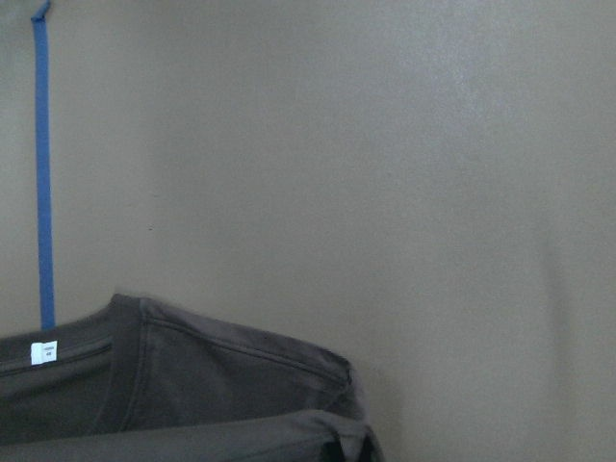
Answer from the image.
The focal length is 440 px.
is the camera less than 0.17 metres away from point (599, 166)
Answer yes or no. No.
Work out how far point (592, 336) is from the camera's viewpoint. 0.233 metres.
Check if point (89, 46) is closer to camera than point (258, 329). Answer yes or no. No.
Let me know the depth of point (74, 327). 0.280 metres.
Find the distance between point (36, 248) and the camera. 0.291 metres.
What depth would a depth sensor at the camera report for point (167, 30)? 0.292 metres.
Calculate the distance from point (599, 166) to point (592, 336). 0.091 metres.
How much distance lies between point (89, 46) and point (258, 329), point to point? 0.222 metres.
